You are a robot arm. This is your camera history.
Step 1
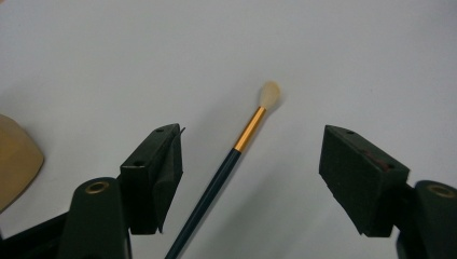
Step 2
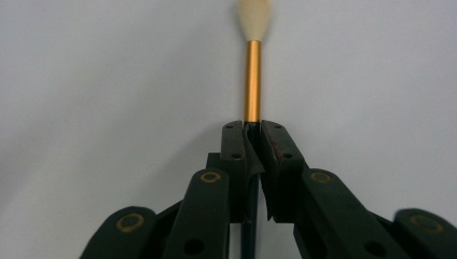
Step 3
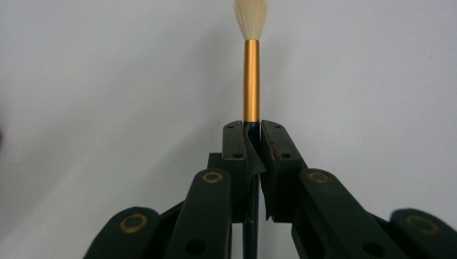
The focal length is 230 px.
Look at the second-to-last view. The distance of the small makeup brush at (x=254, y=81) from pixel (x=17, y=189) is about 11.9 cm.
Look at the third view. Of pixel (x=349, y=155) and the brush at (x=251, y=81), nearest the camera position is the brush at (x=251, y=81).
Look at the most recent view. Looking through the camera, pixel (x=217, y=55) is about 13.2 cm away.
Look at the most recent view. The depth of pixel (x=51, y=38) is 13.2 cm.
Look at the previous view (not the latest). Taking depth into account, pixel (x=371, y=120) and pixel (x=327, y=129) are 2.0 cm apart.
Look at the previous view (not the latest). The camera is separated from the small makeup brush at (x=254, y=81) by 10.2 cm.
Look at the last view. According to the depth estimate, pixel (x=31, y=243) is 12.2 cm from the camera.
